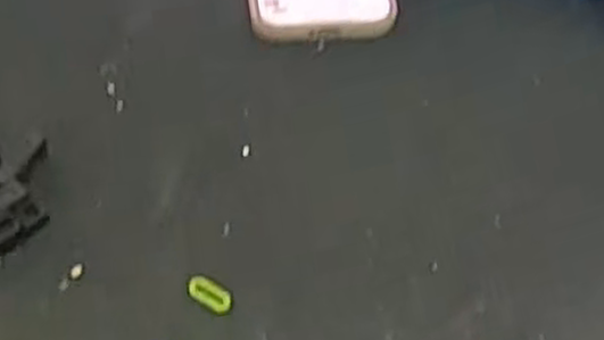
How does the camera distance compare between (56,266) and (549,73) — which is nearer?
(56,266)

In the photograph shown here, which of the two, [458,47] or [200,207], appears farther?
[458,47]

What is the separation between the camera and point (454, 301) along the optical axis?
0.382 metres

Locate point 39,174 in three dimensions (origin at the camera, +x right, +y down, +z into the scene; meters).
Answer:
(-0.119, 0.002, 0.401)

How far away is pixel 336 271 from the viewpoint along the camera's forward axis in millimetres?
390

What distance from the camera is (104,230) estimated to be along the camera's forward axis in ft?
1.286

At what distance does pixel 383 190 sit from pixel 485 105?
7.7 centimetres

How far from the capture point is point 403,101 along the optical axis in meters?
0.446

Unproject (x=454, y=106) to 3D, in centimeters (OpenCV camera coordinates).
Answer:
(7.7, -3.2, 44.7)

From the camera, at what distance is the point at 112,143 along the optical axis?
16.47 inches

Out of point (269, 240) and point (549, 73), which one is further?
point (549, 73)

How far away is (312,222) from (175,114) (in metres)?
0.089

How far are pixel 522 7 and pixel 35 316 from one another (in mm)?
308

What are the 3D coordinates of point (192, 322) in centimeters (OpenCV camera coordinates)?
(-4.5, 6.3, 36.8)

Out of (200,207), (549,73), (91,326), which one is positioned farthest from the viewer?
(549,73)

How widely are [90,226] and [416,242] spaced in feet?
0.479

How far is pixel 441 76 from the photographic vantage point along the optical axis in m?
0.458

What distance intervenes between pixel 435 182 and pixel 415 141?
0.081 feet

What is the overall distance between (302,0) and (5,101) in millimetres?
162

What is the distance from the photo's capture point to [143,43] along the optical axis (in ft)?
1.512

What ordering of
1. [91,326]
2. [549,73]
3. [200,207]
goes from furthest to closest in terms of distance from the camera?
[549,73], [200,207], [91,326]

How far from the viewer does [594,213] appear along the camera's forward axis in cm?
41.3

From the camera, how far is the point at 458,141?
435mm
